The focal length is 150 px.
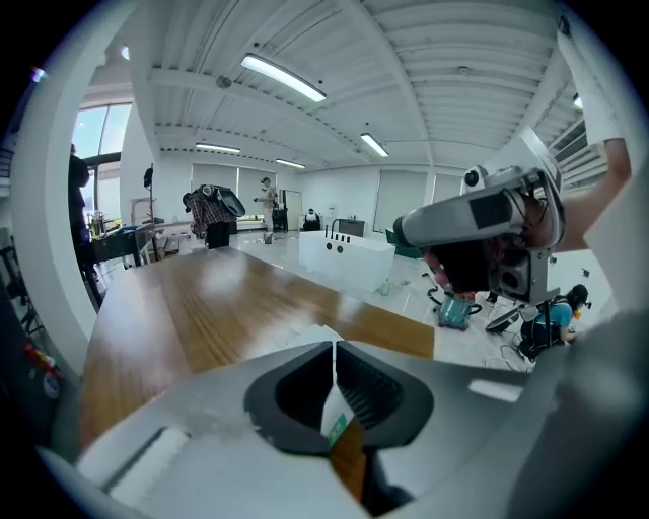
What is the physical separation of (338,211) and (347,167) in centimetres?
152.6

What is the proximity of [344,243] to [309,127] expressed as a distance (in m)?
2.46

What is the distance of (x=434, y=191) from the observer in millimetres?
3584

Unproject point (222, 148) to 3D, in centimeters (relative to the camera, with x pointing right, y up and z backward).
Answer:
(-271.2, 296.6, -289.6)

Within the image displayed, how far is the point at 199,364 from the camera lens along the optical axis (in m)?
0.17

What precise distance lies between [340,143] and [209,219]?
3166 millimetres

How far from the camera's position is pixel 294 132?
290.7cm

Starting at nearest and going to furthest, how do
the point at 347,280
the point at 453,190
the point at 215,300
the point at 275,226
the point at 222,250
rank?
the point at 215,300 → the point at 222,250 → the point at 347,280 → the point at 453,190 → the point at 275,226

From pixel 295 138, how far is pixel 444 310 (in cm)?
461.2

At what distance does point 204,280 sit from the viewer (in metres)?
0.40

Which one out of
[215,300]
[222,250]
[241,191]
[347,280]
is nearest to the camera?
[215,300]

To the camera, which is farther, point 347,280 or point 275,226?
point 275,226

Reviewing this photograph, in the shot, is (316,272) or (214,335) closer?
(214,335)

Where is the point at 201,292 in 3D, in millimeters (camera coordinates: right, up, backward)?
(-347, -76, -344)

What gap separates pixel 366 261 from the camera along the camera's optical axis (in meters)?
1.99

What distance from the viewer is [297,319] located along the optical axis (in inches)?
12.04

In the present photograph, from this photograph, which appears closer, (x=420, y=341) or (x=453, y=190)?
(x=420, y=341)

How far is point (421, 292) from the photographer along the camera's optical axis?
81.78 inches

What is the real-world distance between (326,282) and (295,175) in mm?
5257

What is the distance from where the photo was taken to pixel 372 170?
4.28m

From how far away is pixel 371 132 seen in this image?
2.65m

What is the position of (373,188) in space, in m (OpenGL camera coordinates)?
(1.406, 2.409, -4.437)

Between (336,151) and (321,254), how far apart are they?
3.48 metres
